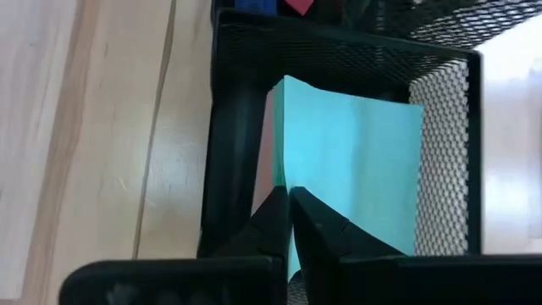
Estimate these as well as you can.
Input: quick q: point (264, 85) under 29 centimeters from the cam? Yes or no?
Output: yes
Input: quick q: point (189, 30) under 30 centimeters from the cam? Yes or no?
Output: yes
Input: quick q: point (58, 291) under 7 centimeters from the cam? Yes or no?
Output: no
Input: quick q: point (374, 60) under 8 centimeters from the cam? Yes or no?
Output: no
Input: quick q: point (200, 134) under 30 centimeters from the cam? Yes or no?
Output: yes
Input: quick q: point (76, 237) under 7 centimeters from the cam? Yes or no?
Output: no
